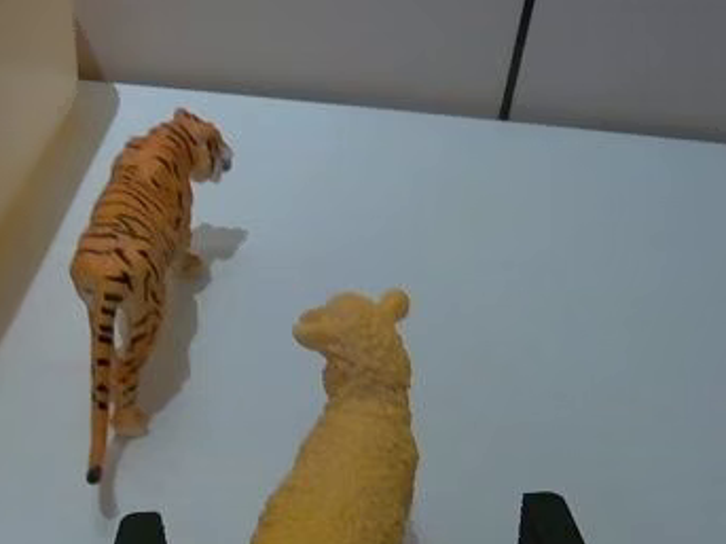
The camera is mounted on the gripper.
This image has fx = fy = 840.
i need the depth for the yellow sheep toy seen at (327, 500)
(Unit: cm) About 16.8 cm.
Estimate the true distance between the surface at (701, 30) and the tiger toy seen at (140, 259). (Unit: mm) About 268 mm.
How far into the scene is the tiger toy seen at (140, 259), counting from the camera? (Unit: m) About 0.212 m.
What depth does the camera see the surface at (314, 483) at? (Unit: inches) About 6.8 in.
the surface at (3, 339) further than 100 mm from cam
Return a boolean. True
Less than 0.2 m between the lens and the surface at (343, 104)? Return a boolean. False
